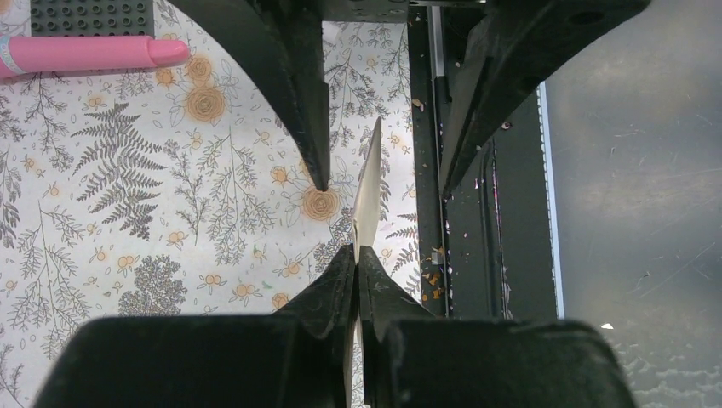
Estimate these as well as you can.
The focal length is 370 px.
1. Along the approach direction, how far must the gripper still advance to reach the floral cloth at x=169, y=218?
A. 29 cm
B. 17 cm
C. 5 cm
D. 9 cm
B
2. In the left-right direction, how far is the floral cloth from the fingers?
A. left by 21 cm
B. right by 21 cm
A
